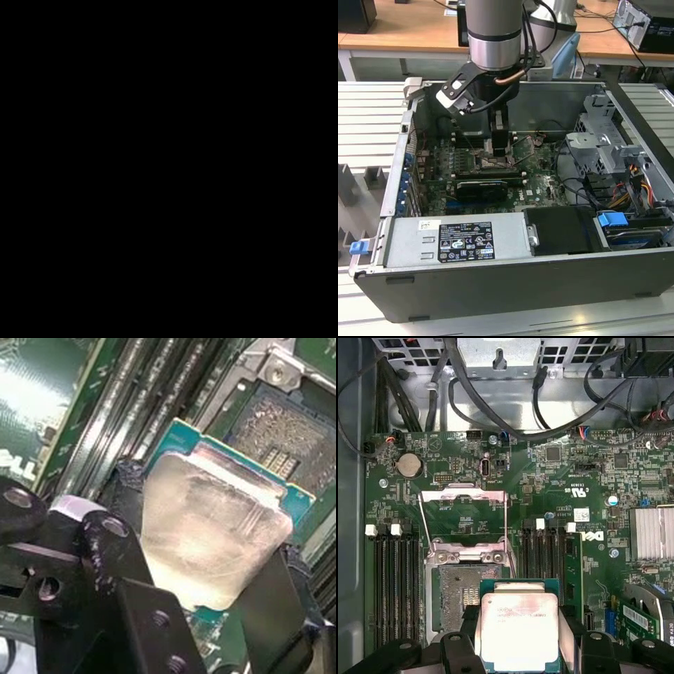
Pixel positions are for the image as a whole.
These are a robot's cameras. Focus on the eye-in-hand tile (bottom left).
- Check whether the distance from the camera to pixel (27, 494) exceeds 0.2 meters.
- No.
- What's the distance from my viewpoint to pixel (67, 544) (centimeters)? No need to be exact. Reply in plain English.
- Pixel (67, 544) lies at roughly 11 centimeters from the camera.
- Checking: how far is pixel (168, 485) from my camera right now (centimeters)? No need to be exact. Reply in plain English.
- The range from the camera to pixel (168, 485) is 14 centimeters.
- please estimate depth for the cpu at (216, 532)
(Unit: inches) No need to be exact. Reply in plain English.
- Along the camera's viewing axis, the cpu at (216, 532) is 6 inches out.
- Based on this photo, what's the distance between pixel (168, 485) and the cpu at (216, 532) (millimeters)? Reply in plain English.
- The straight-line distance between pixel (168, 485) and the cpu at (216, 532) is 19 millimeters.
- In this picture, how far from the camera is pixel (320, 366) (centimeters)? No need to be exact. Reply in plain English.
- The distance between the lens and pixel (320, 366) is 21 centimeters.
